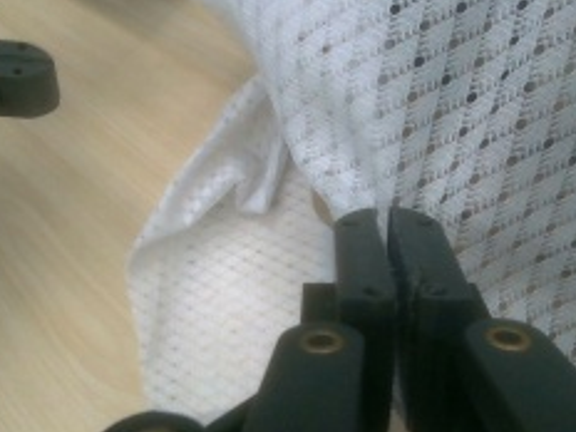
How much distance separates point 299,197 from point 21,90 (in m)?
0.113

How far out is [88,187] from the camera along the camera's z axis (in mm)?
276

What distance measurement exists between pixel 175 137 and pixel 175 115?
0.013m

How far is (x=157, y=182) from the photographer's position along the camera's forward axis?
0.860ft

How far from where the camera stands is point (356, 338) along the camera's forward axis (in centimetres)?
7.1

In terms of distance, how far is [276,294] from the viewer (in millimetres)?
220

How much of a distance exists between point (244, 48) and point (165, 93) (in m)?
0.047

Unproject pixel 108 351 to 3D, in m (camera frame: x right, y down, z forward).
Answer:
(-0.077, 0.058, 0.238)

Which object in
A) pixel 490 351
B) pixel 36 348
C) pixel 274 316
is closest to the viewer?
pixel 490 351

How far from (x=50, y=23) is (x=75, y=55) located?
0.037 m

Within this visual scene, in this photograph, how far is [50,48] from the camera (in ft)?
1.064

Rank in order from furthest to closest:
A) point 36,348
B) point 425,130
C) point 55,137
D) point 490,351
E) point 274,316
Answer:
point 55,137 → point 36,348 → point 274,316 → point 425,130 → point 490,351

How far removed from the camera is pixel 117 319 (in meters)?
0.243

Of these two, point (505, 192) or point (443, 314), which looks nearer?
point (443, 314)

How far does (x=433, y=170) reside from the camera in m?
0.135

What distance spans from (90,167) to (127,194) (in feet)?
0.100

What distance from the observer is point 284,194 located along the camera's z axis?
9.25 inches

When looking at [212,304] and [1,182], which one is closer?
[212,304]

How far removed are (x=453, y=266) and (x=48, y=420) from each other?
0.700 feet

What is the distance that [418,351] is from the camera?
0.255ft

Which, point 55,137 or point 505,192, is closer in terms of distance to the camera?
point 505,192

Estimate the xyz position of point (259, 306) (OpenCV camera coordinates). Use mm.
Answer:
(-11, 37, 221)

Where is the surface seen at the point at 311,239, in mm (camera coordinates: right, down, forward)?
(10, 10, 224)
